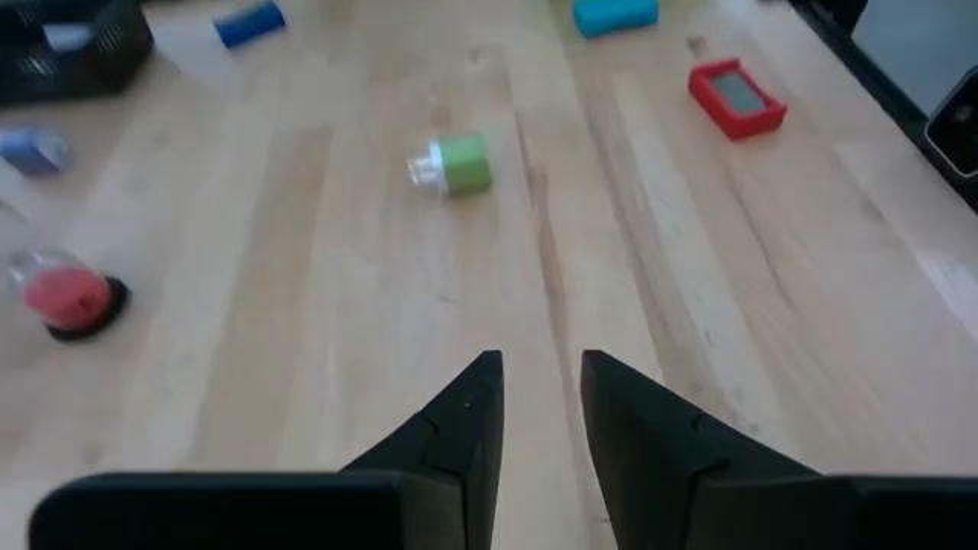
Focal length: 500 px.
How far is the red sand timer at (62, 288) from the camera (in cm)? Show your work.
Real size ~ 3.9 cm
Opposite edges: (44, 323), (78, 260)
Size in pixels = sqrt((78 - 44)**2 + (323 - 260)**2) = 72 px
Depth = focal length * real size / size in pixels = 500 * 3.9 / 72 = 27.1 cm
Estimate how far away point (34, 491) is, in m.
0.236
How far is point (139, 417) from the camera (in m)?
0.252
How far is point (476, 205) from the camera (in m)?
0.308
